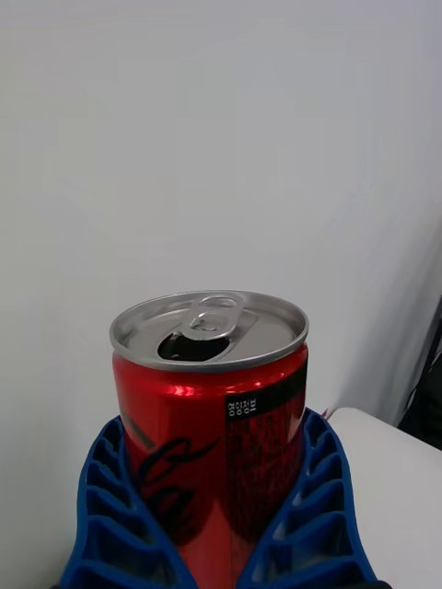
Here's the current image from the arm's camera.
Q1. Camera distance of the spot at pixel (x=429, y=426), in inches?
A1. It's roughly 71.0 in from the lens.

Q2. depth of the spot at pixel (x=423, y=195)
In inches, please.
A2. The camera is 28.7 in from the spot at pixel (x=423, y=195).

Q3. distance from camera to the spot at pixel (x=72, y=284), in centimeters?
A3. About 21.1 cm from the camera.

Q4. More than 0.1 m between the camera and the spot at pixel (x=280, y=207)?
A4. Yep.

